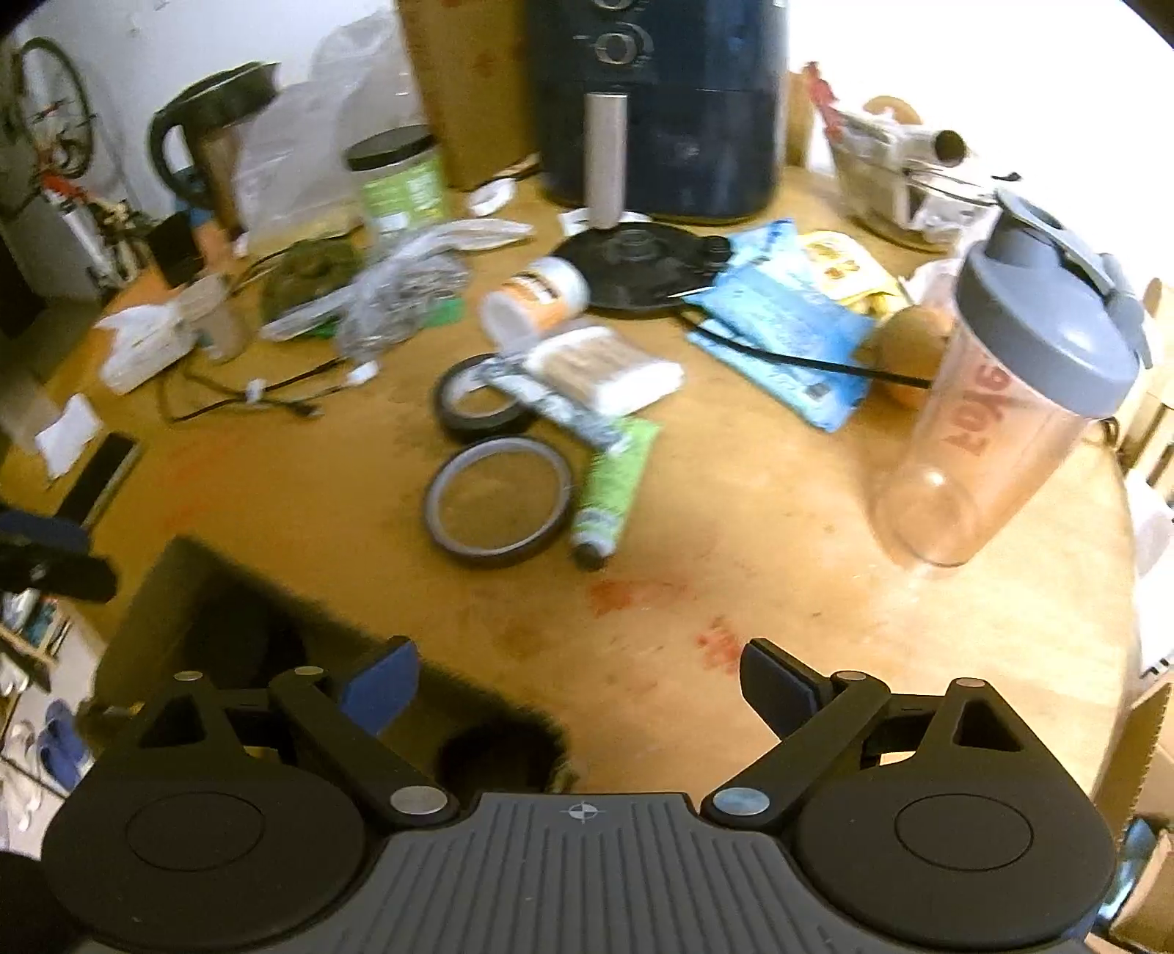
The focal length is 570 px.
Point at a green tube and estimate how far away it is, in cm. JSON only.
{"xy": [613, 478], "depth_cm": 28.7}
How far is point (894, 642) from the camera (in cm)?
24.9
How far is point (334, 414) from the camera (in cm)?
36.8
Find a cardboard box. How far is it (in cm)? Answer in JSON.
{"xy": [470, 124], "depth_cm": 48.1}
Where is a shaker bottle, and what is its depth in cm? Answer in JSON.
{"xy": [1045, 352], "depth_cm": 13.3}
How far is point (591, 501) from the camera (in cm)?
28.2
